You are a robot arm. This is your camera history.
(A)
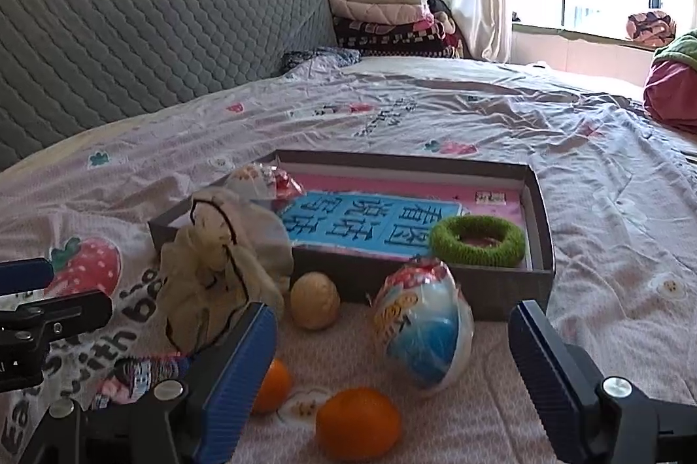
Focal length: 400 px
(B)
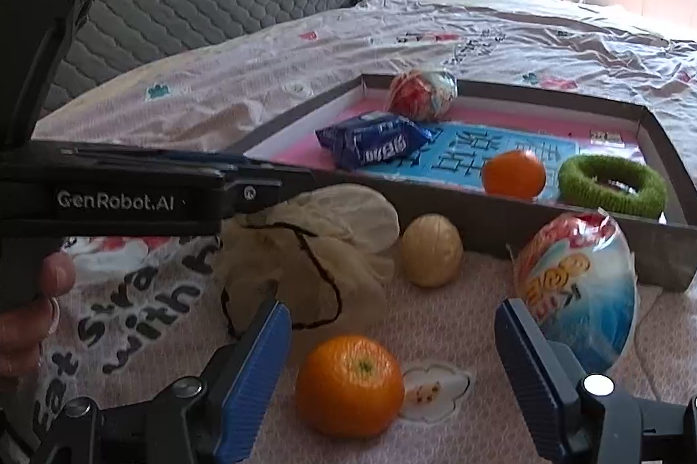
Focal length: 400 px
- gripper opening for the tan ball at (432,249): 30 mm
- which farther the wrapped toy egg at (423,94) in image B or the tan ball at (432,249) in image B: The wrapped toy egg
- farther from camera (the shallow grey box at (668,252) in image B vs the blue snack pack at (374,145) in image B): The blue snack pack
